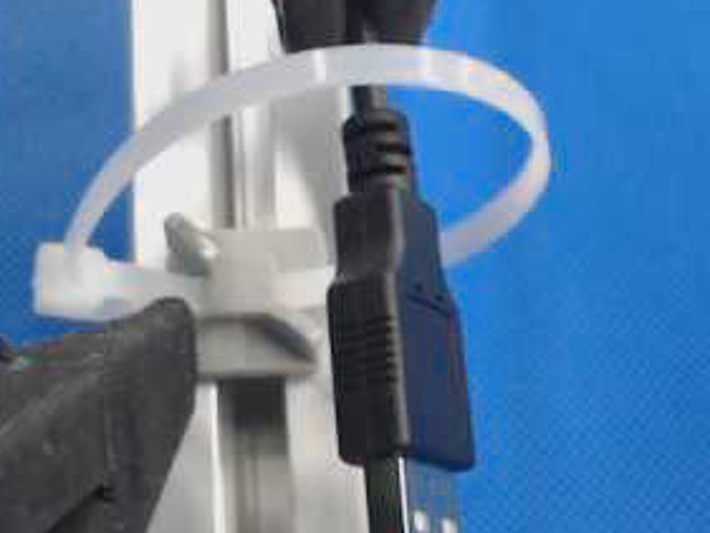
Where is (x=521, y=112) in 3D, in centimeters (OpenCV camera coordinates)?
(1.7, -1.6, 16.6)

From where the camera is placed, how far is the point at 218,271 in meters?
0.20

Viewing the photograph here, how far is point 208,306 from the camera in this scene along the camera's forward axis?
7.67 inches

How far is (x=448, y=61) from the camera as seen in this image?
0.16 meters

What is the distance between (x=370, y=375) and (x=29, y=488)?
1.69 inches

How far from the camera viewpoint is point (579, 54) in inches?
10.15

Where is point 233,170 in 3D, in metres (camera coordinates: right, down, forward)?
(-0.016, -0.013, 0.211)

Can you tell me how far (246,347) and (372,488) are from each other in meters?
0.05

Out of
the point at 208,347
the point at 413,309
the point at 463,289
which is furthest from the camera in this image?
the point at 463,289

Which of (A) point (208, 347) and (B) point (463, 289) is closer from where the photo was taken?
(A) point (208, 347)

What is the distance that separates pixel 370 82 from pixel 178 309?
0.03m

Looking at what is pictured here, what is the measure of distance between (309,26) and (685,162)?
10.3 cm

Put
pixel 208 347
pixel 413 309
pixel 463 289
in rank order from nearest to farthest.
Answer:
pixel 413 309 → pixel 208 347 → pixel 463 289

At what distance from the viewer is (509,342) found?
0.760ft

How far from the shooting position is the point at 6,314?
0.23 m

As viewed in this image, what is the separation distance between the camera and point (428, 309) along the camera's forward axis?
15.5 centimetres

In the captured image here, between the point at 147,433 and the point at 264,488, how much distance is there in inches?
1.92

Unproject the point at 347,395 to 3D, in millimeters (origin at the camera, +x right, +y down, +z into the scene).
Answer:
(-1, 12, 150)

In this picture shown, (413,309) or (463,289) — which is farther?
(463,289)

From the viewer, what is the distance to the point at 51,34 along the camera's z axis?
257 mm

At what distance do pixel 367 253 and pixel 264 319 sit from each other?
0.04 metres

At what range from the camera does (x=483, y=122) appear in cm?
25.0
